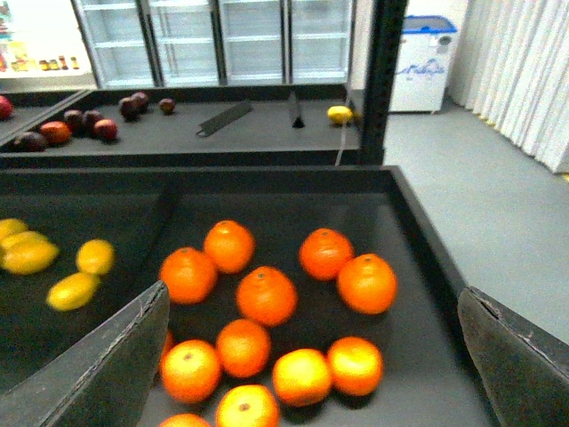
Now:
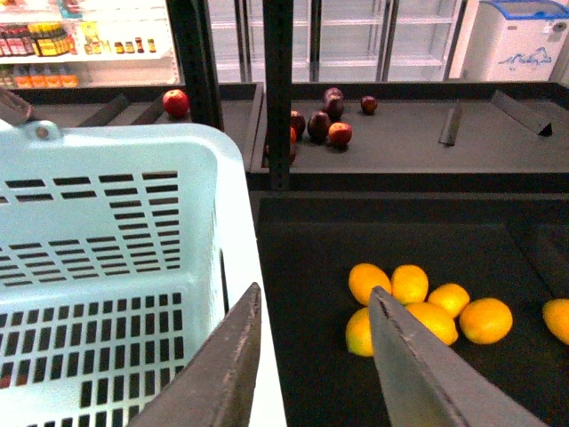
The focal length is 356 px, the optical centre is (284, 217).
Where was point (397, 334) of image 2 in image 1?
on the gripper
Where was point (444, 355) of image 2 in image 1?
on the gripper
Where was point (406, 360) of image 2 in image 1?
on the gripper
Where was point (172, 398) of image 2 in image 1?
on the gripper
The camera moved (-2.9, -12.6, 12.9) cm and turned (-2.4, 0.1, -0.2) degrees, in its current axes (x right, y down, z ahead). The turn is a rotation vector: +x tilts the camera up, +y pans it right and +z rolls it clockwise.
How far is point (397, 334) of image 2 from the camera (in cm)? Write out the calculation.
Same point in image 1: it moves with the camera, so can't triangulate
Depth ≈ 7.7 cm
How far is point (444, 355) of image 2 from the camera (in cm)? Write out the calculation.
Same point in image 1: it moves with the camera, so can't triangulate
Depth ≈ 7.1 cm
